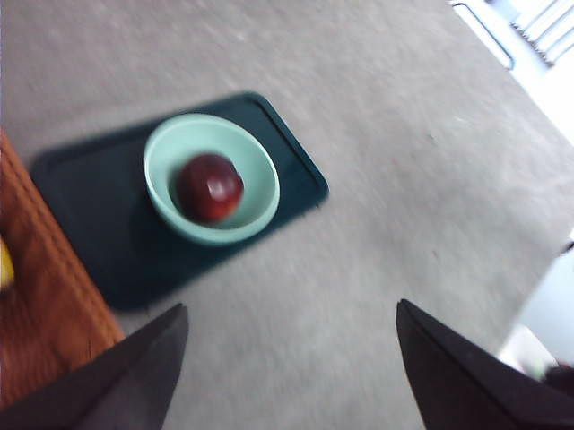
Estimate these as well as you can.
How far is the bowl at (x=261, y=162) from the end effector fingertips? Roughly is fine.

293 millimetres

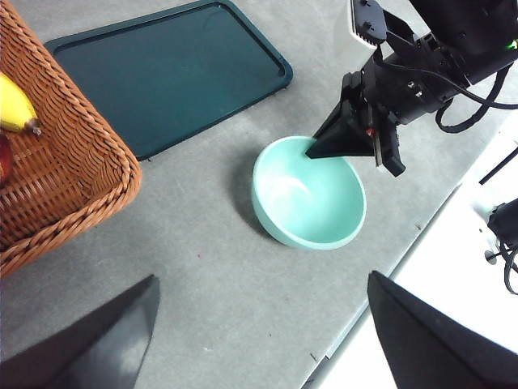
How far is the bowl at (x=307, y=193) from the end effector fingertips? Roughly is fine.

306 millimetres

